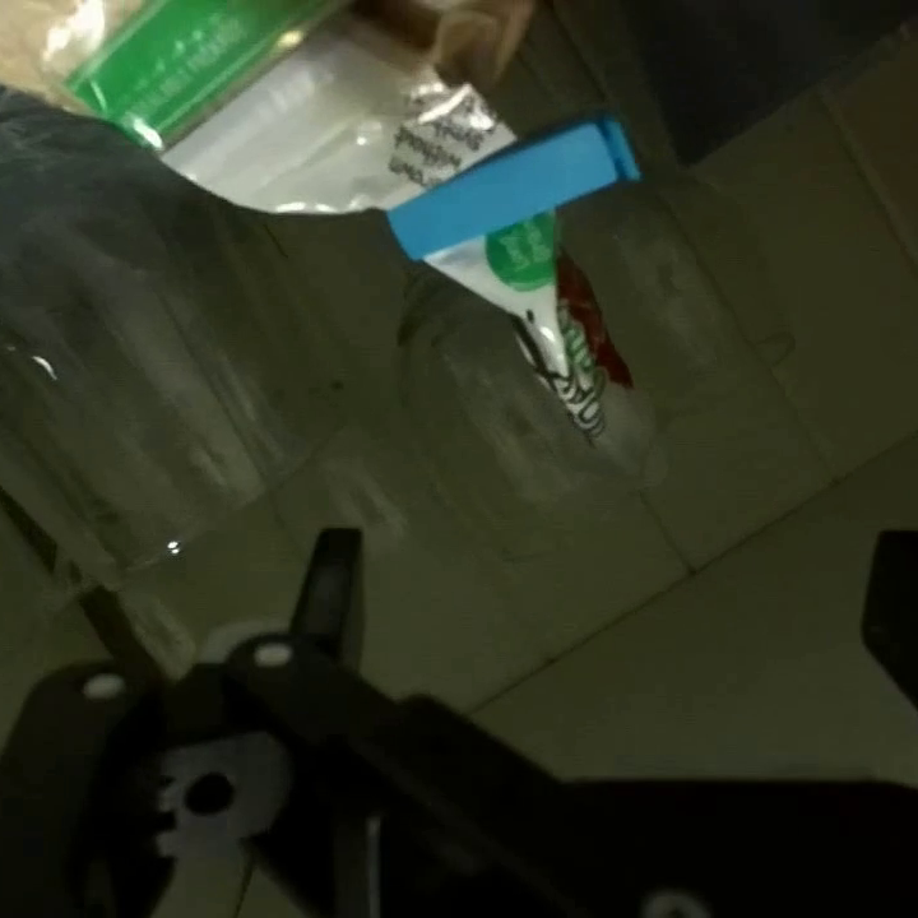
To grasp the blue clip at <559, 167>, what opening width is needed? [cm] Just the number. 1.5
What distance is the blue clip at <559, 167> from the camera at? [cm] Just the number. 19.6
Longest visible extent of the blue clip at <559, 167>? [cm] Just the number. 5.3
